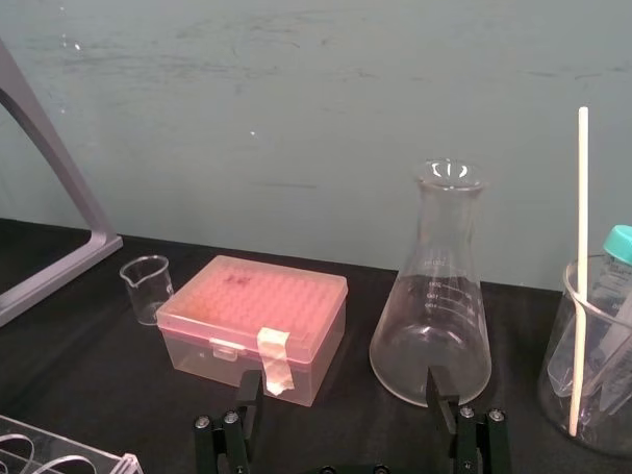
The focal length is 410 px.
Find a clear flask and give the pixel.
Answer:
[434,294]

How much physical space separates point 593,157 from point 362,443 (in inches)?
20.28

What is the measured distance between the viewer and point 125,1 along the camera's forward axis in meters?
0.64

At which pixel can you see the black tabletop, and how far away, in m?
(87, 368), 0.312 m

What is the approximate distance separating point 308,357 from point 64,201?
2.806ft

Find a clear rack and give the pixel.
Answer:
(46,457)

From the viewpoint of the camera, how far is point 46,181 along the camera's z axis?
0.88 m

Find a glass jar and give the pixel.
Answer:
(592, 403)

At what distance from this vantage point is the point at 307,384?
0.853 ft

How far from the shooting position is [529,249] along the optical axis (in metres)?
0.63

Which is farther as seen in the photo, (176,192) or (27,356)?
(176,192)

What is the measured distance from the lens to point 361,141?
24.73 inches

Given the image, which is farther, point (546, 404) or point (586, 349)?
point (546, 404)

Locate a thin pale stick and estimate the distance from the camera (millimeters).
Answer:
(581,265), 236 millimeters

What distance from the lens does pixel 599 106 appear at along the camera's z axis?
518mm

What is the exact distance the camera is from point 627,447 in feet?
0.74

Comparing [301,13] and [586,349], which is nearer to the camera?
[586,349]

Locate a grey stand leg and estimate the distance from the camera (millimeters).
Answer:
(52, 275), 400 millimeters

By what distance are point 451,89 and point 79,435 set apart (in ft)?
1.82

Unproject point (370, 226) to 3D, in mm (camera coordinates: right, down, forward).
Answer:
(92, -18, 694)

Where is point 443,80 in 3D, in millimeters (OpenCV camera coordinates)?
(173, -213, 555)

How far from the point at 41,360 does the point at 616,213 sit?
700mm

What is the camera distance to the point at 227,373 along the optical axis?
283 mm
